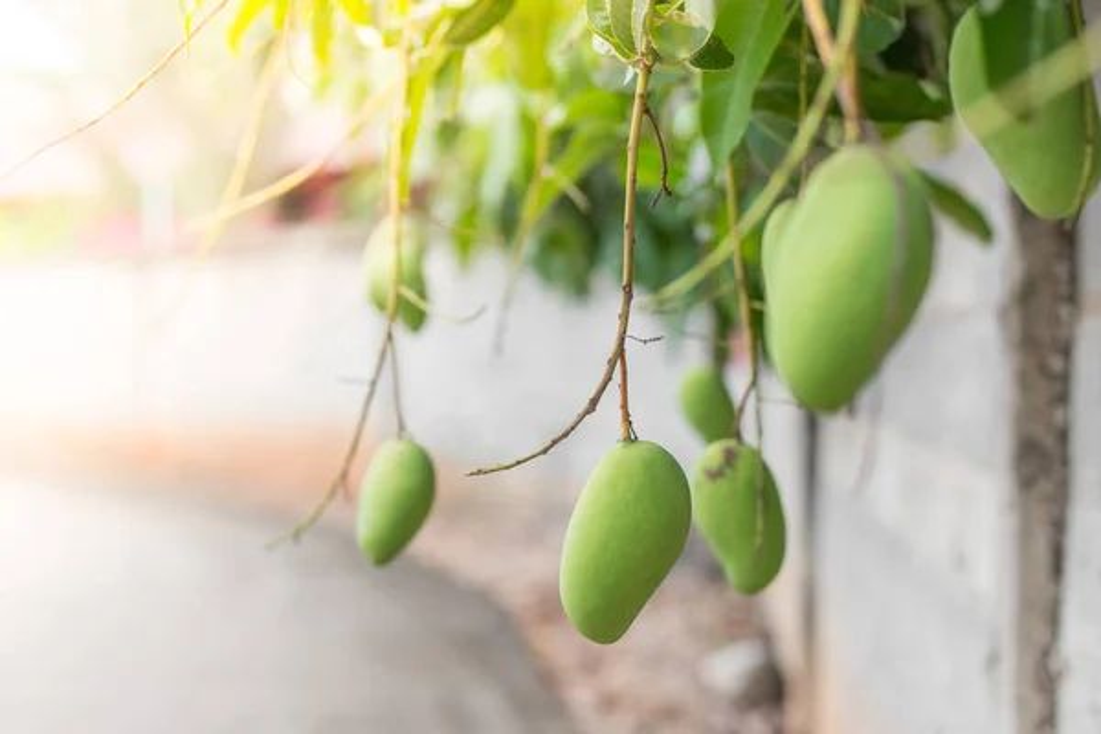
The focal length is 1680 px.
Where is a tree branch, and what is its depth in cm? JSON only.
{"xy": [622, 300], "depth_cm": 79.1}
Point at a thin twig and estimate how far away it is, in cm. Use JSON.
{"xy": [388, 307], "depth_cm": 106.9}
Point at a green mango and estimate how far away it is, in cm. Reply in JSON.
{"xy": [848, 274], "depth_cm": 66.7}
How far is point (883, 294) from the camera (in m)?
0.659
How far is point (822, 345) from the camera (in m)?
0.667
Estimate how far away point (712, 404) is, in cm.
113.2
